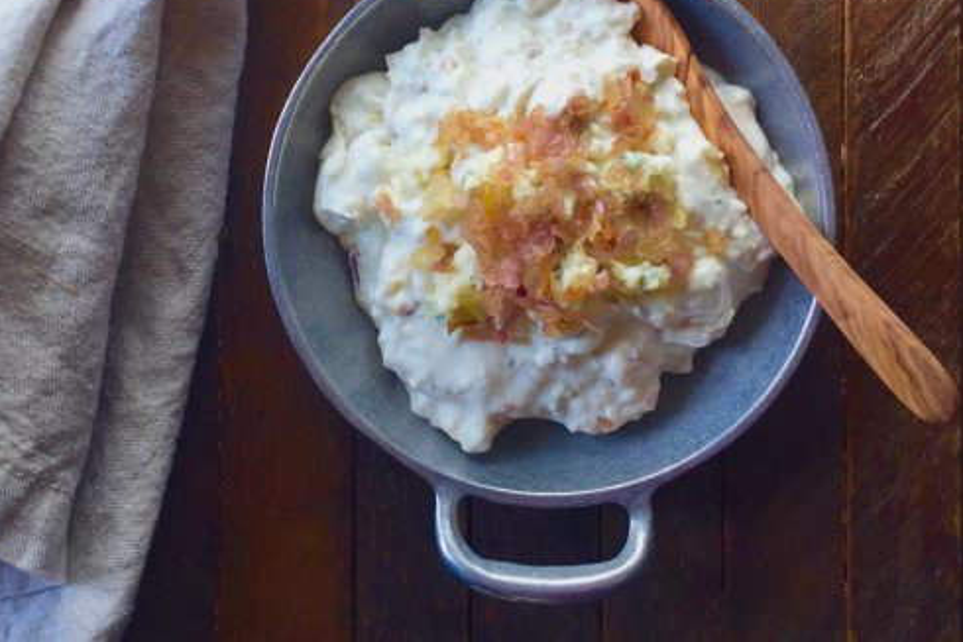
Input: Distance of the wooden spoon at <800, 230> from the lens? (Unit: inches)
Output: around 24.2 in
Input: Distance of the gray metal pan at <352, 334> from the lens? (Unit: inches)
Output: around 26.4 in
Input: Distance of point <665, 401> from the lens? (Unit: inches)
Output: around 26.3 in
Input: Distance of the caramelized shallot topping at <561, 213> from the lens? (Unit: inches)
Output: around 24.2 in
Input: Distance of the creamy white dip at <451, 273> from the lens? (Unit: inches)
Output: around 24.7 in
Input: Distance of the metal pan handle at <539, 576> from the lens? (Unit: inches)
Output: around 24.7 in
